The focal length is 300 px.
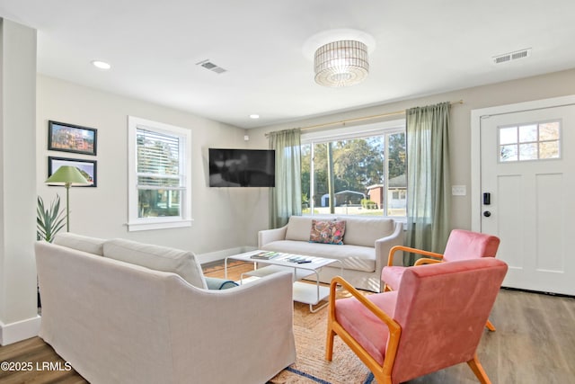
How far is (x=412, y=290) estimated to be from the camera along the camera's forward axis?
129 centimetres

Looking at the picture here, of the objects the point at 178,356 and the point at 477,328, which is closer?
the point at 178,356

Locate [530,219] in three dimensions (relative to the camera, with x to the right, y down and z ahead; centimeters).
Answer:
(275, 32, 338)

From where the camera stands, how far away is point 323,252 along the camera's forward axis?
12.3 feet

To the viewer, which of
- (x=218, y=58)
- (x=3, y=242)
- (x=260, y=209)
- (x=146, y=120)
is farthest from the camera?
(x=260, y=209)

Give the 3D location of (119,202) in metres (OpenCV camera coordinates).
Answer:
(-2.19, 0.14, 3.89)

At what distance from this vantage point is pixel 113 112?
3861 millimetres

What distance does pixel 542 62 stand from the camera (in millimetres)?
3023

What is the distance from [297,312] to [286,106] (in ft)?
9.67

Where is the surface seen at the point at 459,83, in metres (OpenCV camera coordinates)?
(2.06, -1.30, 3.58)

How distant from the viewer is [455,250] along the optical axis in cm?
268

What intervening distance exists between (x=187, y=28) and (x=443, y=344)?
9.02ft

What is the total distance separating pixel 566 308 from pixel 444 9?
2.97 metres

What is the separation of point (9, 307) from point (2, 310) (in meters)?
0.07

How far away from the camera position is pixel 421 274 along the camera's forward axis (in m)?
1.28

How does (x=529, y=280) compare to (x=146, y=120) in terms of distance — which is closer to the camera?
(x=529, y=280)

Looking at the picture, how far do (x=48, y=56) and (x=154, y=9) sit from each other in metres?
1.49

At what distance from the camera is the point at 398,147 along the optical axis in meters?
4.31

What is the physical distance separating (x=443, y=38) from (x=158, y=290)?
9.40ft

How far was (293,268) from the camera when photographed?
3193 mm

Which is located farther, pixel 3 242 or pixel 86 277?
pixel 3 242

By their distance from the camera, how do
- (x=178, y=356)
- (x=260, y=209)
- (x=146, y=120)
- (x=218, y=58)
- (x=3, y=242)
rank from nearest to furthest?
(x=178, y=356) → (x=3, y=242) → (x=218, y=58) → (x=146, y=120) → (x=260, y=209)

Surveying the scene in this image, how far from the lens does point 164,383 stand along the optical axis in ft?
4.19
